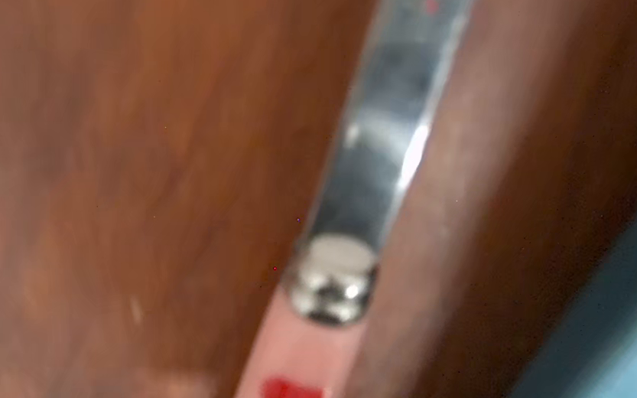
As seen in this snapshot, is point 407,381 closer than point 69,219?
No

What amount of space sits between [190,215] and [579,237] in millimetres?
41

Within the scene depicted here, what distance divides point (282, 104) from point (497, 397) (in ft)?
0.179

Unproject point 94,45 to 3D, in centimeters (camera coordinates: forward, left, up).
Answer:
(4.0, 1.8, 1.2)

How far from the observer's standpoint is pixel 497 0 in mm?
40

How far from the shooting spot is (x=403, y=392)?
0.240ft

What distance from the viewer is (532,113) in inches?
1.83

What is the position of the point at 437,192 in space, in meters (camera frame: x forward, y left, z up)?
(0.050, -0.011, 0.001)

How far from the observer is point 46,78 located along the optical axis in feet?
0.136

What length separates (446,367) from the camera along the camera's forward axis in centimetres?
7.0

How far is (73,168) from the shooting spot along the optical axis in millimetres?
47

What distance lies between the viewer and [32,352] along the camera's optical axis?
2.52 inches

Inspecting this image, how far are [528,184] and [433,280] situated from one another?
14 mm

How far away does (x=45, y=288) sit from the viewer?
5.7cm

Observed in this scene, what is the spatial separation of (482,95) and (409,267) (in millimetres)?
20

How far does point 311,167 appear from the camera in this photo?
48 mm

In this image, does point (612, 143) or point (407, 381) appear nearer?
point (612, 143)

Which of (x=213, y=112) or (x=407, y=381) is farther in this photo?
(x=407, y=381)

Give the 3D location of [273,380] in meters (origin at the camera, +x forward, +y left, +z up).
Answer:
(0.062, 0.006, -0.021)
